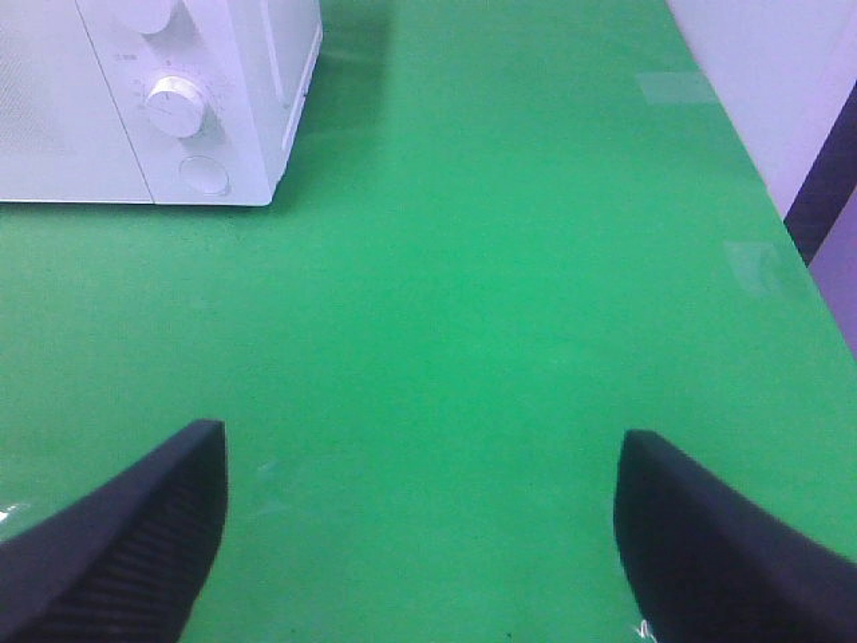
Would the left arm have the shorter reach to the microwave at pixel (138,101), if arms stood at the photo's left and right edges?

Yes.

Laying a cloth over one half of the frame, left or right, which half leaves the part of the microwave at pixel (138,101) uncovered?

Right.

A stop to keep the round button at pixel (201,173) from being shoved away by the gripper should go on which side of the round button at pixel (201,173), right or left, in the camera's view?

Left.

